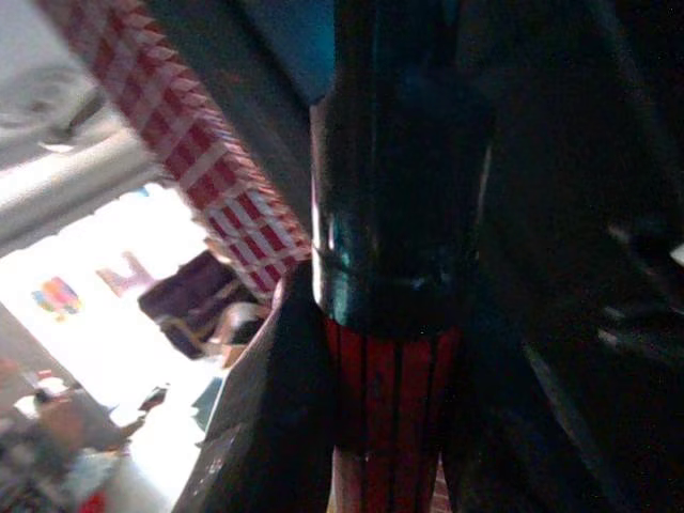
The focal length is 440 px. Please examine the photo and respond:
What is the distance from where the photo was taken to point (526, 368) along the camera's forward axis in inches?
2.38

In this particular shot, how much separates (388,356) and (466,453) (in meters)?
0.016

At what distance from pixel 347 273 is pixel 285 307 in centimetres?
1.6

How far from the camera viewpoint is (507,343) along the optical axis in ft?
0.207

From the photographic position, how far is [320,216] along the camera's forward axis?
60 millimetres

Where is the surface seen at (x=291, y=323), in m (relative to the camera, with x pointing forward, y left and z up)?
(0.065, 0.008, -0.010)

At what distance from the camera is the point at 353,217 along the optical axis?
5.5cm

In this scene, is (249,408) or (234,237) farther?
(234,237)

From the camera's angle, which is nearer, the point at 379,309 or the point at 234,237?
the point at 379,309

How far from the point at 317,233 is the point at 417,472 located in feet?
0.140

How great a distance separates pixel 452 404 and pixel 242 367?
3.1 cm

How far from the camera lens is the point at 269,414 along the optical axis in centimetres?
5.5

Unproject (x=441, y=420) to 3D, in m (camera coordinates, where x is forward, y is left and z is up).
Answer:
(0.066, -0.015, -0.025)

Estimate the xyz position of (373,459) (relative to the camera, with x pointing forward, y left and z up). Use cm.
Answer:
(7.0, -0.5, -3.3)

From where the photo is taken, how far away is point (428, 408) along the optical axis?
0.064 m

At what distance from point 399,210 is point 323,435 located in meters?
0.031

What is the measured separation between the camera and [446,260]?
5.5 centimetres

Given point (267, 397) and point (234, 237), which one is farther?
point (234, 237)

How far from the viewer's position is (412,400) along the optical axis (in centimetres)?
6.3

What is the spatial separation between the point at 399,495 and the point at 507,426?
0.029 m

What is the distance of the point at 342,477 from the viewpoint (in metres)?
0.075
